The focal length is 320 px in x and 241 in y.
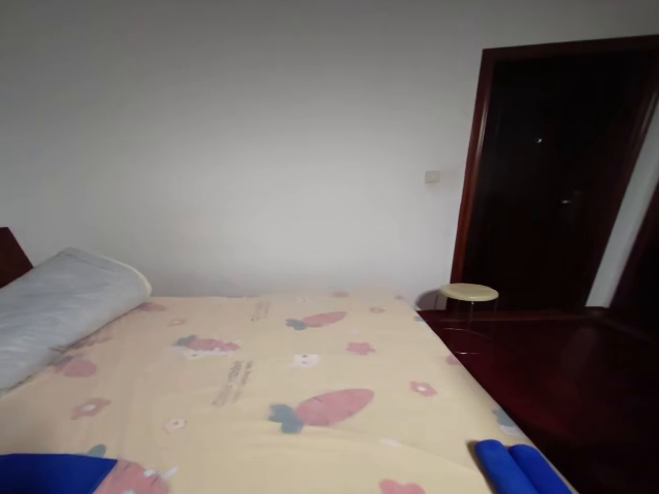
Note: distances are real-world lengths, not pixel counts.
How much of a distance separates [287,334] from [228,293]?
62.0 centimetres

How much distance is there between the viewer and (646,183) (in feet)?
7.673

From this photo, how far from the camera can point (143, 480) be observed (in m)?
0.526

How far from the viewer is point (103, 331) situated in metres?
1.276

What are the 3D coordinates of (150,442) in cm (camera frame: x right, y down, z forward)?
(-41.7, 60.6, 62.9)

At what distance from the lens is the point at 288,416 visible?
0.734 m

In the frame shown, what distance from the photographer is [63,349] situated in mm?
1063

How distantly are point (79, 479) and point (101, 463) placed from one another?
1.91 inches

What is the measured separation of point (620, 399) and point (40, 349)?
241.9 centimetres

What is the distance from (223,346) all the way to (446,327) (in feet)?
5.806

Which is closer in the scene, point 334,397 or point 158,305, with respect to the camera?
point 334,397

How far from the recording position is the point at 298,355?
1041 millimetres

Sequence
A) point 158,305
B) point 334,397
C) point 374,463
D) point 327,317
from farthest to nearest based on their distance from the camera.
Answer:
point 158,305
point 327,317
point 334,397
point 374,463

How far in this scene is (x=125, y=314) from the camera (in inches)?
56.93

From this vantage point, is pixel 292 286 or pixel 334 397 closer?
pixel 334 397

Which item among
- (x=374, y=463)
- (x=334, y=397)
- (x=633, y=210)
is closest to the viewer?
(x=374, y=463)

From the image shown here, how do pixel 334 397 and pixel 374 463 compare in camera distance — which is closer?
pixel 374 463

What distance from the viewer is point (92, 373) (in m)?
0.913

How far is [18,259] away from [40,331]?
0.801 meters

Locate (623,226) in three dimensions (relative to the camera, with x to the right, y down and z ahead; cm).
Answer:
(199.9, -15.6, 253.4)

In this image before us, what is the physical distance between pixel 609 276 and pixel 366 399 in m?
2.742

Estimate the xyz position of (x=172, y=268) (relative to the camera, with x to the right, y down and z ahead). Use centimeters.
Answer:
(-92.1, 16.7, 177.5)

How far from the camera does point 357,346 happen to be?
1110 mm
